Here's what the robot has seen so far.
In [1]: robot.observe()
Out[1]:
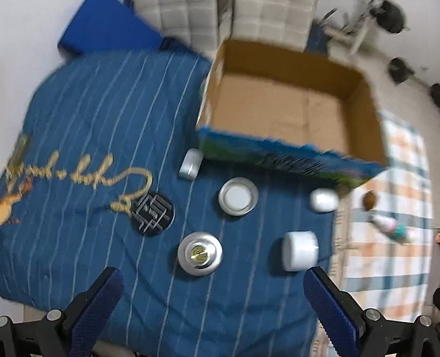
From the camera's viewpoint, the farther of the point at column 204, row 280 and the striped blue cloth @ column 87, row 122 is the striped blue cloth @ column 87, row 122.
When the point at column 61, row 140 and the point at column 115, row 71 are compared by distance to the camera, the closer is the point at column 61, row 140.
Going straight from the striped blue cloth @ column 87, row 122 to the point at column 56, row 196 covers 198 millimetres.
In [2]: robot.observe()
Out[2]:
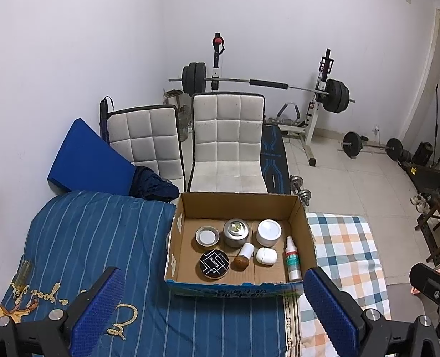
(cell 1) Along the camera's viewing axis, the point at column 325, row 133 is 485 millimetres out.
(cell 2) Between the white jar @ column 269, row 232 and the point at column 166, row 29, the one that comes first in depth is the white jar @ column 269, row 232.
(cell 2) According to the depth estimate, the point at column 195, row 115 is 1154 millimetres from the camera.
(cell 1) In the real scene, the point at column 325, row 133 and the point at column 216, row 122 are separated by 265 millimetres, point to point.
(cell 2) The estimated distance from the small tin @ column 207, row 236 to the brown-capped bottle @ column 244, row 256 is 113 millimetres.
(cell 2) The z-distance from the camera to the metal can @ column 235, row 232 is 557 millimetres.
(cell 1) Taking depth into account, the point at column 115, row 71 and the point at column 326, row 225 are 684 millimetres apart.
